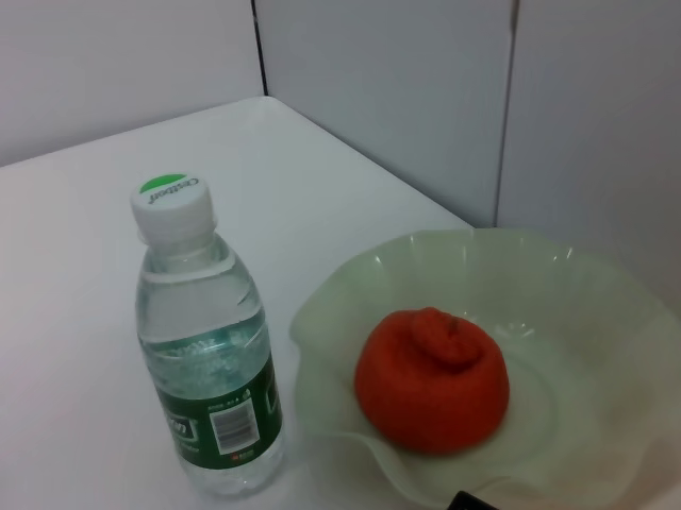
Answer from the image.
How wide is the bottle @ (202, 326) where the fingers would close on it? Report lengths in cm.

5.8 centimetres

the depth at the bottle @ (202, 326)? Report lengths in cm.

28.9 centimetres

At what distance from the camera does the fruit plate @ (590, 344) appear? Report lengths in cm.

40.4 centimetres

